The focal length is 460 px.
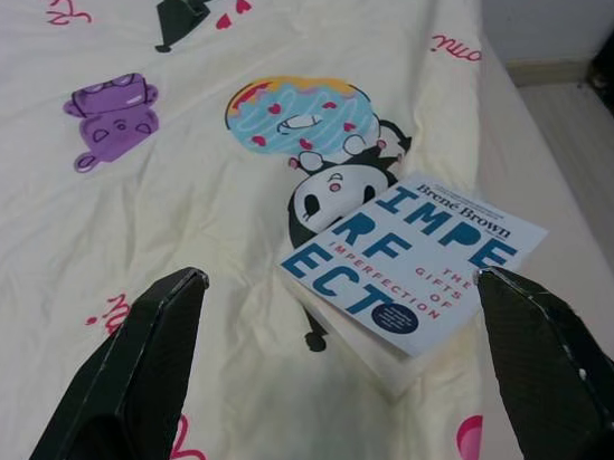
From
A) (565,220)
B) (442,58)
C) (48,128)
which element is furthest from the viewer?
(442,58)

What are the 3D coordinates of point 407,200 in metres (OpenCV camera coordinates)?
(0.097, -0.028, 0.438)

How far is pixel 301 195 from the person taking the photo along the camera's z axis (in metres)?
0.42

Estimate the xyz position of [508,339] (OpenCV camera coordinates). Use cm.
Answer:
(4.2, 2.3, 9.4)

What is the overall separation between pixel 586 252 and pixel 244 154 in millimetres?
357

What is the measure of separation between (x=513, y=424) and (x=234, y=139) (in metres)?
0.38

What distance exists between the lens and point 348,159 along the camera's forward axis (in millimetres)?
442

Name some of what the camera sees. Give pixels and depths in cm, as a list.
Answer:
- book (413, 262): 38.1 cm

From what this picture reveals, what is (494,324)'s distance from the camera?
0.332 ft

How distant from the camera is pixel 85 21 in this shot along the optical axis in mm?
533

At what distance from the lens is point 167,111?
45.5cm

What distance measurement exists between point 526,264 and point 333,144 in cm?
22.3

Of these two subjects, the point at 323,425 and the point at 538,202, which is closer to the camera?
the point at 323,425

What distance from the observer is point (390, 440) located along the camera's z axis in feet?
1.04

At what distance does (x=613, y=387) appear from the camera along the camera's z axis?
0.07 meters

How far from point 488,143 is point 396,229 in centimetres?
20.4

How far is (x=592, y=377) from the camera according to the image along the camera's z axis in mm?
70

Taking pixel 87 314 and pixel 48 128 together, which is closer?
pixel 87 314
